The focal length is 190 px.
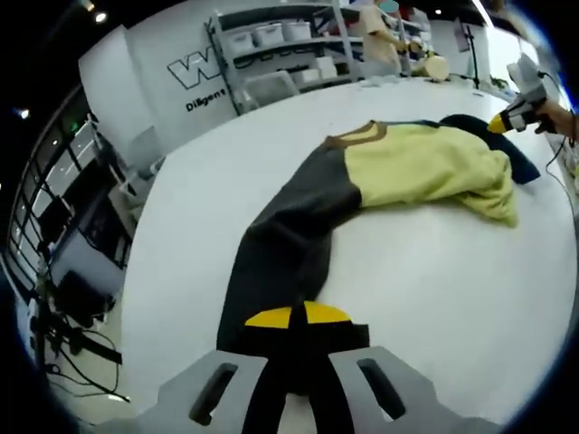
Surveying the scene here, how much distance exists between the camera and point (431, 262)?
13.1 cm

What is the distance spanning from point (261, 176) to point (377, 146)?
194mm

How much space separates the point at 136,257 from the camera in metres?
0.243

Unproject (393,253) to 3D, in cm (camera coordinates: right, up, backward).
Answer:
(8.7, -3.2, -15.0)

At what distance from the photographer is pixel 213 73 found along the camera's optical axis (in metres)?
1.737

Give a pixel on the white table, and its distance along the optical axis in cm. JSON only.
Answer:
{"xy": [434, 289], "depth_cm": 11.4}

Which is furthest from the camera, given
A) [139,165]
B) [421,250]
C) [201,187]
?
[139,165]

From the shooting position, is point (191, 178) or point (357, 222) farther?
point (191, 178)

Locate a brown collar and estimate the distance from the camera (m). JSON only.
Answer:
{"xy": [355, 136], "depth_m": 0.314}

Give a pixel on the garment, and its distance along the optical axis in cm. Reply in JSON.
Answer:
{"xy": [397, 167], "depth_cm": 22.2}

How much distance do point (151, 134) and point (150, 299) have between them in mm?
1911

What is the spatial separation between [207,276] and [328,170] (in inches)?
7.84

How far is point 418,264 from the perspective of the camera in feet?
0.443

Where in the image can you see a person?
(377, 35)

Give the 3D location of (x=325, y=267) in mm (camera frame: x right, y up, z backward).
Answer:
(26, -41, -153)

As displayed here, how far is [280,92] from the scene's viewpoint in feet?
3.451

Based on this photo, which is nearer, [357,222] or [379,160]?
[357,222]

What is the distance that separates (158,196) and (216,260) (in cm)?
33.1

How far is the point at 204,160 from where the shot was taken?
46.1 cm

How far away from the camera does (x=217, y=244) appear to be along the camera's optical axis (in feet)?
0.704

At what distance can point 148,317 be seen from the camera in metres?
0.155
